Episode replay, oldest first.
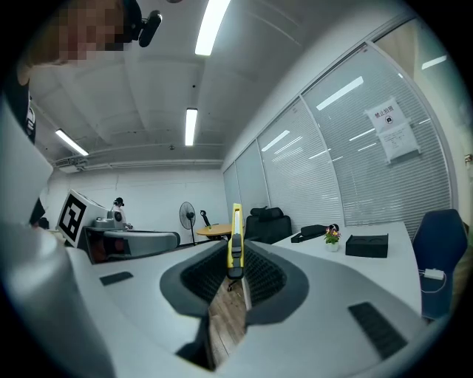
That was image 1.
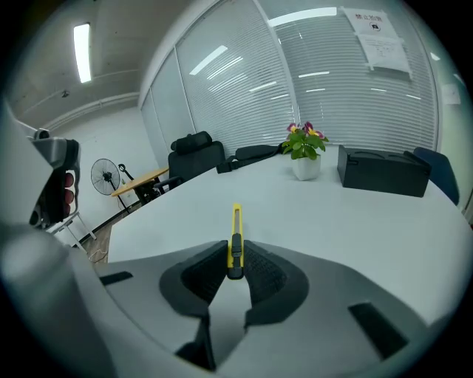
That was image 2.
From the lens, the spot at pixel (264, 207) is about 0.22 m away.
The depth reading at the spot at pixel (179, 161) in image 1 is 3.11 m.
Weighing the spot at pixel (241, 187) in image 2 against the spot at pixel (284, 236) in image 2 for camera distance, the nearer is the spot at pixel (284, 236) in image 2.
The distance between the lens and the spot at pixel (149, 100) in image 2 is 1.54 m.
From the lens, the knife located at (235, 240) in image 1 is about 0.11 m away.
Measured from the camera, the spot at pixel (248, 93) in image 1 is 2.01 m away.
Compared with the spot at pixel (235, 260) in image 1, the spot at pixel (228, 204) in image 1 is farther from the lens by 3.57 m.
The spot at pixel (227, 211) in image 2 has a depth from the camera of 0.24 m.
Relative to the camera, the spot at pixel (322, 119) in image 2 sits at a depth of 0.52 m.
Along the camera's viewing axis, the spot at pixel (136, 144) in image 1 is 3.03 m out.
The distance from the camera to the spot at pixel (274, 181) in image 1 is 1.71 m.
